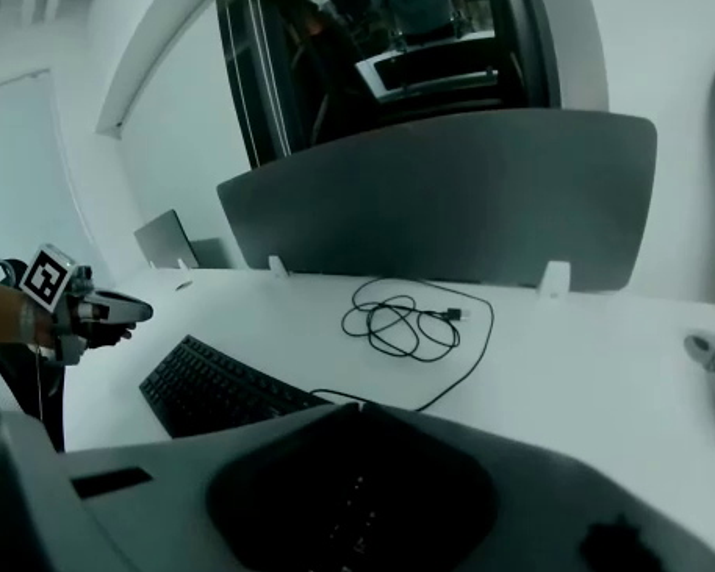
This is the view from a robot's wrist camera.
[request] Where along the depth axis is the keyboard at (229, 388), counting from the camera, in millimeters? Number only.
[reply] 253
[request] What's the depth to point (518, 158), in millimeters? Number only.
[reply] 230
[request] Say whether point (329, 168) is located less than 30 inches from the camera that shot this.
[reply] yes
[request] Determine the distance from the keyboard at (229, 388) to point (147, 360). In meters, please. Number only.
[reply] 0.293
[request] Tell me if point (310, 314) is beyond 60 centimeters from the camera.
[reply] no
